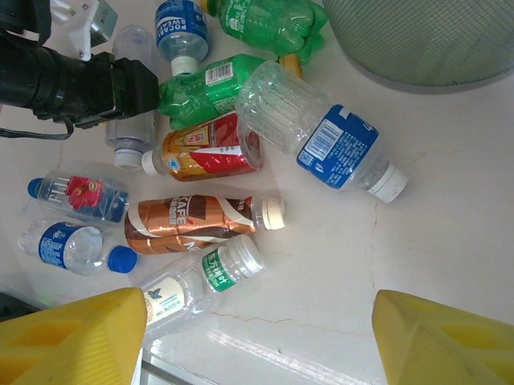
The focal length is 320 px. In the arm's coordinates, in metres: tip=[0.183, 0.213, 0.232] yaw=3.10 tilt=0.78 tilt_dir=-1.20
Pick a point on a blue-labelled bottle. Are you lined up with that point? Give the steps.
Blue-labelled bottle: at (181, 23)
Where the gripper would land if lowered straight down: (346, 279)
Error right in the picture: about -0.157 m
Error up in the picture: about 0.281 m
Picture right, in the arm's axes = (cos(yaw), sin(yaw)) = (cos(3.10), sin(3.10)) = (-0.999, 0.042)
Picture up, in the arm's axes = (-sin(yaw), cos(yaw)) = (-0.042, -0.999)
Move = error right * picture right + error up * picture up = -0.157 * (-0.999, 0.042) + 0.281 * (-0.042, -0.999) = (0.145, -0.287) m
Goal = tip + move = (0.183, 0.213) + (0.145, -0.287) = (0.328, -0.074) m
Length of the move = sqrt(0.145^2 + (-0.287)^2) = 0.322 m
Lined up (within 0.02 m)? 0.322 >= 0.02, so no
